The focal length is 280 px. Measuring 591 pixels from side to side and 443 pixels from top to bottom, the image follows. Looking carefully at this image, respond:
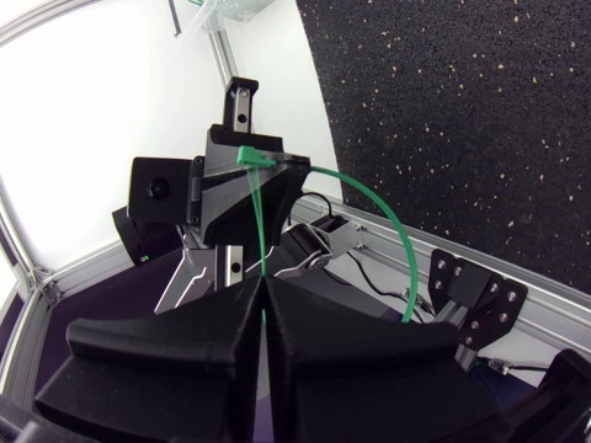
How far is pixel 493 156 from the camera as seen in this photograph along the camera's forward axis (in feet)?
0.850

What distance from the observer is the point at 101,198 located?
622 mm

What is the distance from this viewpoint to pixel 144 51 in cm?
56.6

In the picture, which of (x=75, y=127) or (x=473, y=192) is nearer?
(x=473, y=192)

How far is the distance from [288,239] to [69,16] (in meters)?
0.818

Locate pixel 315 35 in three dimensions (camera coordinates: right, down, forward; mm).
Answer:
(41, -305, 387)

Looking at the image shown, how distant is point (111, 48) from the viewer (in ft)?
1.676

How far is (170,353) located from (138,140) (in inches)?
29.85

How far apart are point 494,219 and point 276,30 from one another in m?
0.518

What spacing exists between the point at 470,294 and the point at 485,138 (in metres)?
0.184

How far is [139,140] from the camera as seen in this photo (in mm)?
643

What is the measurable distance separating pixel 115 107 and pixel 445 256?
0.792 m

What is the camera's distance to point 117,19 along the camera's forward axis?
48.6 cm

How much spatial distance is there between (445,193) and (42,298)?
919mm

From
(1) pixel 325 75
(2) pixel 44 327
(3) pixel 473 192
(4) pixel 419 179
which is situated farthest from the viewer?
(2) pixel 44 327

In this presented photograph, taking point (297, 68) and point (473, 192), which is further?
point (297, 68)

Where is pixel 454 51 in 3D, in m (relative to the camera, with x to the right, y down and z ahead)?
(0.185, -0.185, 0.233)

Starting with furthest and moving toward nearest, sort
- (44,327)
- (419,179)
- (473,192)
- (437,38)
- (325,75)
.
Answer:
1. (44,327)
2. (325,75)
3. (419,179)
4. (473,192)
5. (437,38)

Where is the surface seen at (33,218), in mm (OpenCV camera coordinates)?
(-702, 3, 510)

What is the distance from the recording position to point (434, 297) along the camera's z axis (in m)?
0.390

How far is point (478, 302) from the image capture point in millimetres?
285

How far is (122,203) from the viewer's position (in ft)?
2.170
